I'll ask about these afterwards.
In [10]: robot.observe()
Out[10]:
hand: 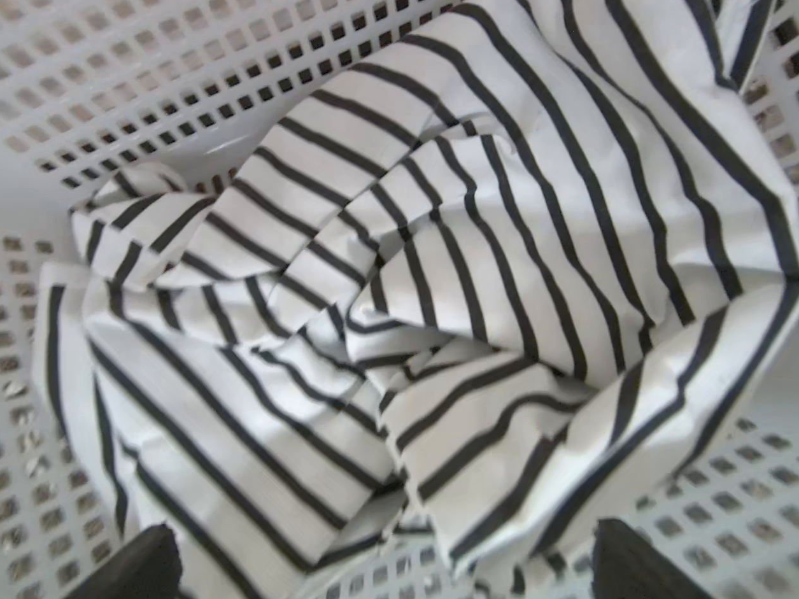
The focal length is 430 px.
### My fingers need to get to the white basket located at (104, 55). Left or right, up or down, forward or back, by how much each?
left: 109 millimetres; up: 94 millimetres; forward: 122 millimetres

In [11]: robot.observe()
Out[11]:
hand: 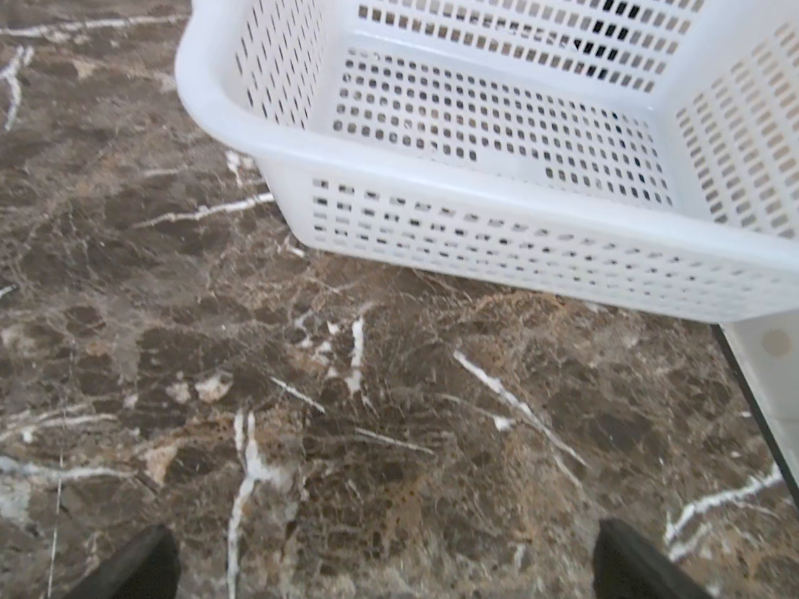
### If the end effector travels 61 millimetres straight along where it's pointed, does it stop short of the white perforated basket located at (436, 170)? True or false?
true

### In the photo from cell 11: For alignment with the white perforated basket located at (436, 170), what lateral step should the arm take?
right: 17 millimetres

